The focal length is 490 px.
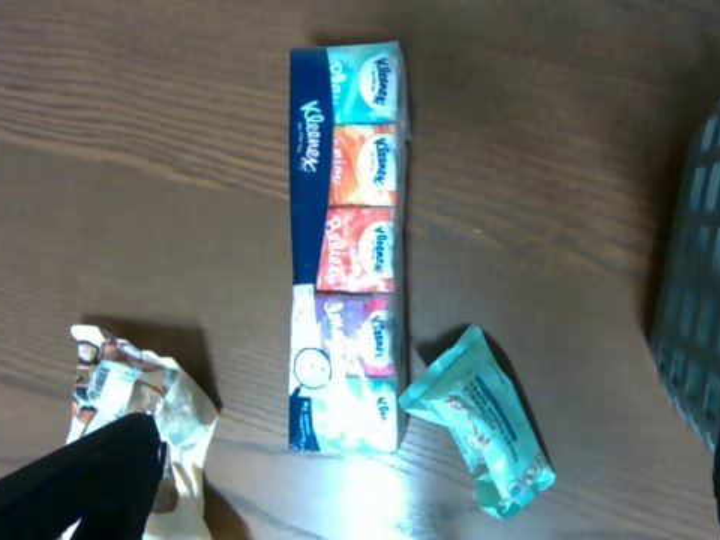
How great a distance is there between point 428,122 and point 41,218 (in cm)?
32.1

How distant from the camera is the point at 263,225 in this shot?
1.261 feet

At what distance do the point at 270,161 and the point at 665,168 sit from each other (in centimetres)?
29.6

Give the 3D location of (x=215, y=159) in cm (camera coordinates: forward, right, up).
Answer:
(38.9, -11.3, 8.6)

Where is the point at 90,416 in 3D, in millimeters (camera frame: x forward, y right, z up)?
(393, -210, -115)

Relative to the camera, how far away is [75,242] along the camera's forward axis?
0.406 m

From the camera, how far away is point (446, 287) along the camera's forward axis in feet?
1.198

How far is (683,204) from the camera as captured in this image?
311 millimetres

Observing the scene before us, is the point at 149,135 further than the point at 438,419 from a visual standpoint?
Yes

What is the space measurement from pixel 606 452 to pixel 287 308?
265mm

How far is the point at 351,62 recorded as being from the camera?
0.314 meters

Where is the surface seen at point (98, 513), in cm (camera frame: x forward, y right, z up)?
(7.8, -4.1, -3.8)

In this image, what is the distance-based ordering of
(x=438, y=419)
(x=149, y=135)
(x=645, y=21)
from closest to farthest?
(x=438, y=419), (x=645, y=21), (x=149, y=135)

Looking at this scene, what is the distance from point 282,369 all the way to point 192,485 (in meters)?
0.113

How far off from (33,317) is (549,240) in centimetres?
41.5

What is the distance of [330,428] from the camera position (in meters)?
0.322

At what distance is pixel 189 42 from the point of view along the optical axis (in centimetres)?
39.1

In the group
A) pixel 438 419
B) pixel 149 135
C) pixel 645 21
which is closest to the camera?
pixel 438 419

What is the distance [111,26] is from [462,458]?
0.438 meters

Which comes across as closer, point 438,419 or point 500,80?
point 438,419

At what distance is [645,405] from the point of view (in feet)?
1.136

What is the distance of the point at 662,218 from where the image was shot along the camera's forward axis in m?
0.343

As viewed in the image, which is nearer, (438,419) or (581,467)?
(438,419)
